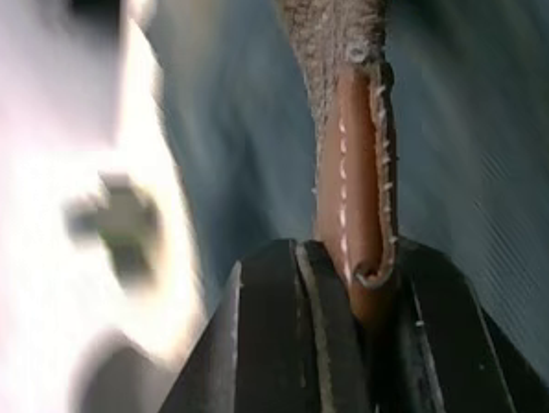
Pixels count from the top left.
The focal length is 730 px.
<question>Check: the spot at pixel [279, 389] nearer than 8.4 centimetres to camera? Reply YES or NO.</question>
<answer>YES</answer>
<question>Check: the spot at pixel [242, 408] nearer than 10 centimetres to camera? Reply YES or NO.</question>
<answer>YES</answer>
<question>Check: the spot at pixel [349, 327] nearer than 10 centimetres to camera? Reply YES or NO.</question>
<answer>YES</answer>
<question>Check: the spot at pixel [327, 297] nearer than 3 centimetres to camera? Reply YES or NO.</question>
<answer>NO</answer>
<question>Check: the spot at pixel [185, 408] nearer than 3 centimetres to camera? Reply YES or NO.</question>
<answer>NO</answer>
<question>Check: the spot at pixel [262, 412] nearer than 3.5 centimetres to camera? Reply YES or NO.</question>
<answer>NO</answer>
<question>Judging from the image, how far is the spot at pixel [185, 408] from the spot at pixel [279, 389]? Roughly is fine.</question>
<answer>approximately 1 centimetre</answer>
